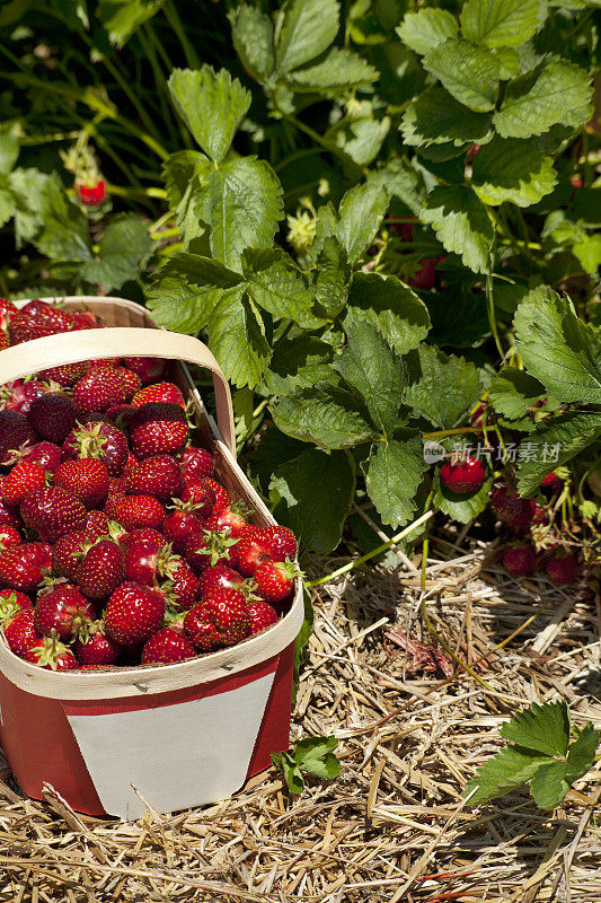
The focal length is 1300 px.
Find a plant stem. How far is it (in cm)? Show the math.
Pixel: (372, 551)
Edge pixels: (308, 587), (433, 515)
Size in the image = √((433 - 308)² + (587 - 515)²) = 144 px
True size ≈ 7.7 cm
Depth = focal length · true size / size in the image = 1300 · 7.7 / 144 = 69.5 cm
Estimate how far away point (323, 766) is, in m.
0.630
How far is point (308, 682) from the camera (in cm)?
68.4
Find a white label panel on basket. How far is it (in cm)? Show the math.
Pixel: (173, 750)
Edge pixels: (89, 772), (258, 725)
Size in the image = √((258 - 89)² + (772 - 725)²) = 175 px
True size ≈ 8.0 cm
Depth = focal length · true size / size in the image = 1300 · 8.0 / 175 = 59.4 cm
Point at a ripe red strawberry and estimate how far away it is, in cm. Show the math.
Pixel: (53, 513)
Edge pixels: (20, 507), (85, 518)
Size in the image = √((85 - 20)² + (518 - 507)²) = 66 px
True size ≈ 3.1 cm
Depth = focal length · true size / size in the image = 1300 · 3.1 / 66 = 61.1 cm
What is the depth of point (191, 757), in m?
0.596
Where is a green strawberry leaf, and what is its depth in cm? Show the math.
Pixel: (373, 374)
Edge pixels: (354, 324), (392, 431)
Size in the image = √((392 - 354)² + (431 - 324)²) = 114 px
True size ≈ 5.8 cm
Depth = focal length · true size / size in the image = 1300 · 5.8 / 114 = 66.1 cm
